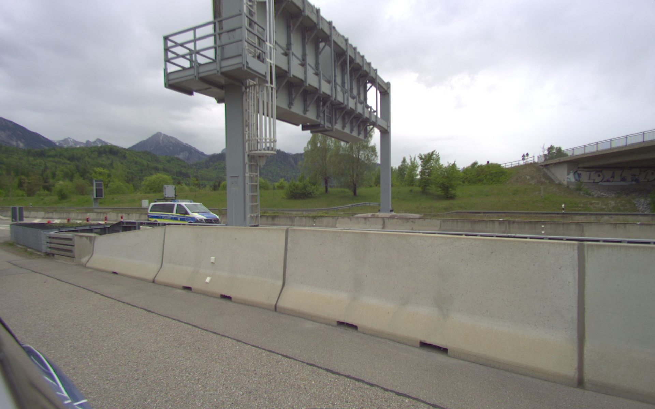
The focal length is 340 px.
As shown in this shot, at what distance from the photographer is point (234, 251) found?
5.64 meters

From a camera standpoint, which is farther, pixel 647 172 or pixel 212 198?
pixel 212 198

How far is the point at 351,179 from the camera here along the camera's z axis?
169 ft

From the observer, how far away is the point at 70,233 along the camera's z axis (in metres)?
11.1

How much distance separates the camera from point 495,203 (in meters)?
41.1

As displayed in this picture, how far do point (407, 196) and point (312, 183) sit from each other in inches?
640

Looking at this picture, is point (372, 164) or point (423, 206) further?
point (372, 164)

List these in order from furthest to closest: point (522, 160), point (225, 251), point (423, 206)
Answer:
point (522, 160)
point (423, 206)
point (225, 251)

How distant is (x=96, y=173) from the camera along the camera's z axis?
242ft

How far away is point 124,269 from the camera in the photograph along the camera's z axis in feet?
25.3

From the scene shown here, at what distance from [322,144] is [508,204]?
3058 centimetres

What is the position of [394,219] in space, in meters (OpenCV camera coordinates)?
(4.64, 1.03, 21.97)

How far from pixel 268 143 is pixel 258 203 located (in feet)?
5.51

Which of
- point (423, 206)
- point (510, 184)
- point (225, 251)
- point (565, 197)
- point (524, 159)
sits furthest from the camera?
point (524, 159)

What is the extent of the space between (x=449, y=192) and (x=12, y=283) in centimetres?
4928

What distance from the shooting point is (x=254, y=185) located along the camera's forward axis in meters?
9.73

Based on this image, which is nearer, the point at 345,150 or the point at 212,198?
the point at 345,150

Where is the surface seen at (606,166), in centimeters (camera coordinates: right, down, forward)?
(4162, -527, 4984)

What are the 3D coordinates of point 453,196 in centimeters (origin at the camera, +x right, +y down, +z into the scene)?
(1889, -89, 4898)

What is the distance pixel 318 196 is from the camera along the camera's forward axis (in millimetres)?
57606

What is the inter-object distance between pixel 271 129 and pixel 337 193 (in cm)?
4957

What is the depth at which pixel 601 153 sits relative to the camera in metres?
43.7

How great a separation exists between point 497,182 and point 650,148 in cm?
2051
